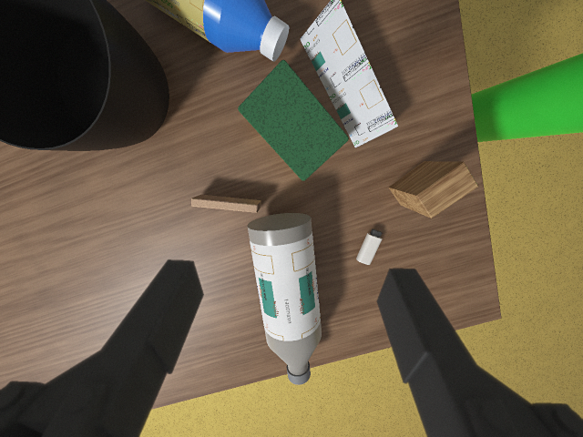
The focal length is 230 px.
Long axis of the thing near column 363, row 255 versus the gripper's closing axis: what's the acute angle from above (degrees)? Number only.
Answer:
73
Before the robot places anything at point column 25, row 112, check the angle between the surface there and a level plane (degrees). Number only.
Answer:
86
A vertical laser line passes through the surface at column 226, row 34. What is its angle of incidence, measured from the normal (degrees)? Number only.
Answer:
60
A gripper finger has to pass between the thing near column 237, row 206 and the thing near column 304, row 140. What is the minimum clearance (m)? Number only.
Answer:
0.053
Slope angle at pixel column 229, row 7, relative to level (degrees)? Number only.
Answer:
35
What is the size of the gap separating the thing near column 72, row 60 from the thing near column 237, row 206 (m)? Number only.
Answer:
0.077
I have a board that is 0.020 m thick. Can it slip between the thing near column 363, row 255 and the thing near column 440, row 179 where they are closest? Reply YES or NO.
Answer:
YES
